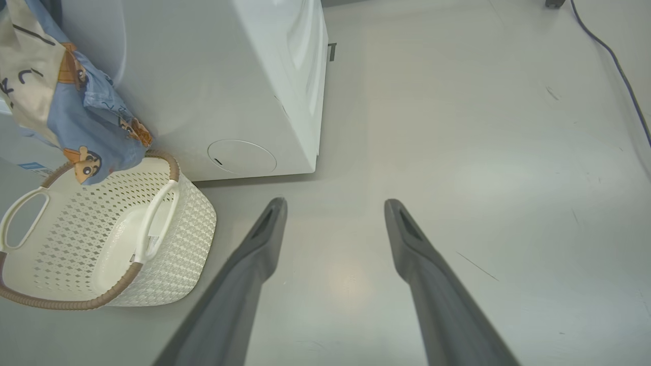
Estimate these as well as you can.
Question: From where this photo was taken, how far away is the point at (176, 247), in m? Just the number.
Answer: 0.36

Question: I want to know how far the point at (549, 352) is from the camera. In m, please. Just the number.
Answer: 0.28

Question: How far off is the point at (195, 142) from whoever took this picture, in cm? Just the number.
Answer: 39

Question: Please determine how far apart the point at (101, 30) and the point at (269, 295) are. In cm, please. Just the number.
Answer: 39

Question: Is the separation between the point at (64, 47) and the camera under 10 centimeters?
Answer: No

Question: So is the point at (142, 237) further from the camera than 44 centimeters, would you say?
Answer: No

